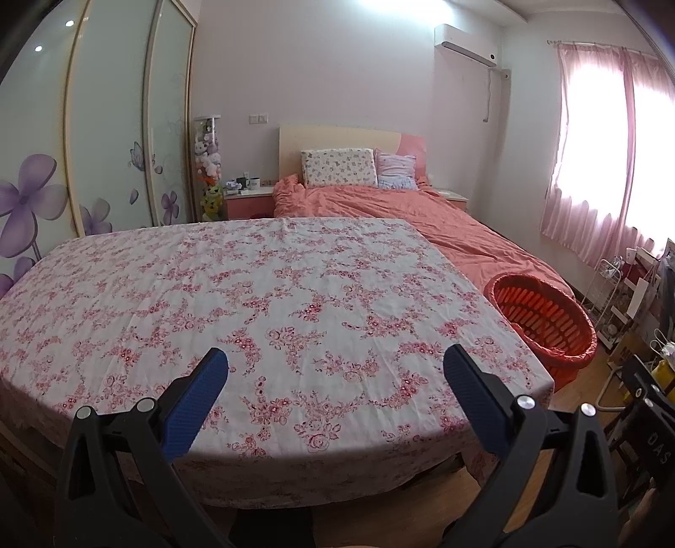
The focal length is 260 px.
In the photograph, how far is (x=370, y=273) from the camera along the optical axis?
1.459 feet

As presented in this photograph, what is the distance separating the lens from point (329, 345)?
0.296 meters

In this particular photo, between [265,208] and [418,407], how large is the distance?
211.1 cm

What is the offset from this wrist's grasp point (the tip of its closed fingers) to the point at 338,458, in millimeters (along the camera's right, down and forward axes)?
(2, 123, 53)

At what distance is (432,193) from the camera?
2276 mm

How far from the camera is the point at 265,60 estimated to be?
1.743 meters

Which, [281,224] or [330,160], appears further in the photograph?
[330,160]

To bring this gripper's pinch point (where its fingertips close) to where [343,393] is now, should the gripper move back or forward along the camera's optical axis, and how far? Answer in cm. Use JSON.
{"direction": "forward", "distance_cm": 10.7}

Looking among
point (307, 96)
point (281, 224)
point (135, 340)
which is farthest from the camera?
point (307, 96)

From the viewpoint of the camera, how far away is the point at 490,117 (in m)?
2.420

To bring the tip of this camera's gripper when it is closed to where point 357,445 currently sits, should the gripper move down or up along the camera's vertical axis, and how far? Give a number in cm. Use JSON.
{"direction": "down", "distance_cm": 11.2}

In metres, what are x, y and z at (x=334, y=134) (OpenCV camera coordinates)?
(-0.018, -1.330, 2.202)

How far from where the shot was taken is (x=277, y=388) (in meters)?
0.237

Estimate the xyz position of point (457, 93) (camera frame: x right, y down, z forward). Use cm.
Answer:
(140.1, -210.5, 222.1)

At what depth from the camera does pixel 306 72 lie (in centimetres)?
189.3

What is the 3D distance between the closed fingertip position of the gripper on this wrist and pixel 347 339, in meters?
0.182

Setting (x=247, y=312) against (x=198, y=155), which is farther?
(x=198, y=155)

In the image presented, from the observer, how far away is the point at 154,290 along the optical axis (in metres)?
0.353

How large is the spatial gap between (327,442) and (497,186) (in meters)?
3.510

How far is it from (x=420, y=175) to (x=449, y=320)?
252.0cm

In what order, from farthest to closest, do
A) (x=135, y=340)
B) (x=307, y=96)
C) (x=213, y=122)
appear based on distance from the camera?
1. (x=307, y=96)
2. (x=213, y=122)
3. (x=135, y=340)

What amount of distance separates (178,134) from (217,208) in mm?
824

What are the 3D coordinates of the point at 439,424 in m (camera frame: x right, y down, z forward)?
(0.098, 0.143, 0.206)

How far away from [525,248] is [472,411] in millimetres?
3181

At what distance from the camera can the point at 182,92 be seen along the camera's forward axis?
1583 mm

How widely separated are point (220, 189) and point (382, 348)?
7.617ft

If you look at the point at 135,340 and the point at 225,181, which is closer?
the point at 135,340
